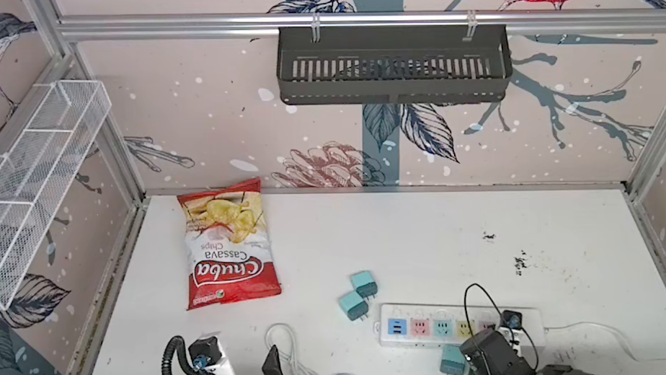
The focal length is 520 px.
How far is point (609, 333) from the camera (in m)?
0.98
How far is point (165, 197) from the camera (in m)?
1.25
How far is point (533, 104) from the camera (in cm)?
110.9
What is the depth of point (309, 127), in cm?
115.5
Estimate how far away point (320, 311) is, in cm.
102.1
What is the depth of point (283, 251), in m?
1.12
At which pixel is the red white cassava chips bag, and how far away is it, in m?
(230, 258), 1.063 m
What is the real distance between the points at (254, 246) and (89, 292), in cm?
36.8
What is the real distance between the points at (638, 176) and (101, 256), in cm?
123.4
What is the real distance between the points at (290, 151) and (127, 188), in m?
0.40
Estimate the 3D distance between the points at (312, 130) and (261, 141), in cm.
12.3
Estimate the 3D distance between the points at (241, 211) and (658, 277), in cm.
87.5
